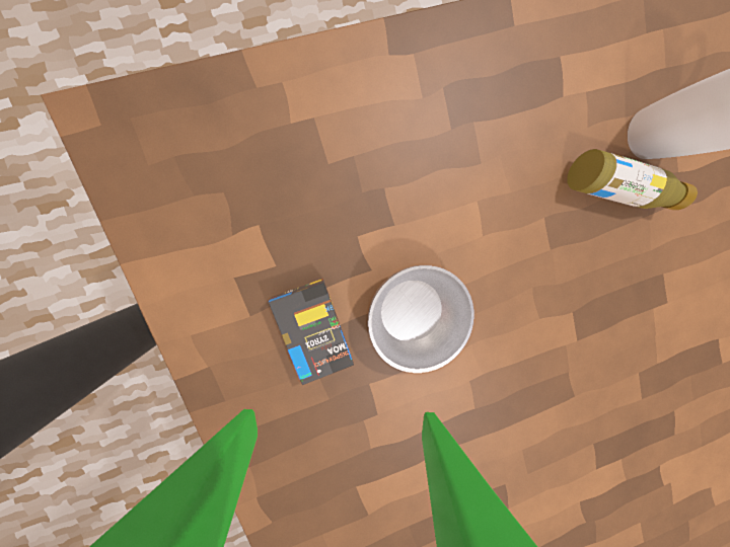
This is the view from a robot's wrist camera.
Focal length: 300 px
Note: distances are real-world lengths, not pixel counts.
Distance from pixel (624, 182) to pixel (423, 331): 0.255 m
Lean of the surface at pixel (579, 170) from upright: 0°
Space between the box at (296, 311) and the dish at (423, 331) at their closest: 0.025 m
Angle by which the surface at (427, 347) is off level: 52°
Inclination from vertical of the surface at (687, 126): 3°
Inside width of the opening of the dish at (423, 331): 0.103 m
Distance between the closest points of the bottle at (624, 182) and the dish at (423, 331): 0.165 m
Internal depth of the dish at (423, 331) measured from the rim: 0.034 m
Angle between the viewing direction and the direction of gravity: 13°
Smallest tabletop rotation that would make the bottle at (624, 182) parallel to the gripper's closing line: 11°
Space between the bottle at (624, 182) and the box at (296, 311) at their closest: 0.286 m
